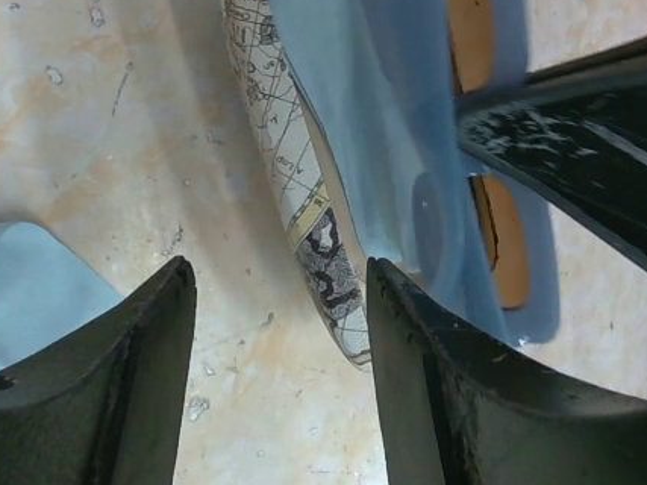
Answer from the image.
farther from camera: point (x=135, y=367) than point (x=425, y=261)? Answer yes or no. No
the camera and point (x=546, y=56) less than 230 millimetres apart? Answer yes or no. No
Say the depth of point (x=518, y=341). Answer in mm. ~195 millimetres
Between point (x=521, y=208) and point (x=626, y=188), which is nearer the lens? Point (x=626, y=188)
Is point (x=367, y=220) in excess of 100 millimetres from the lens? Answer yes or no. Yes
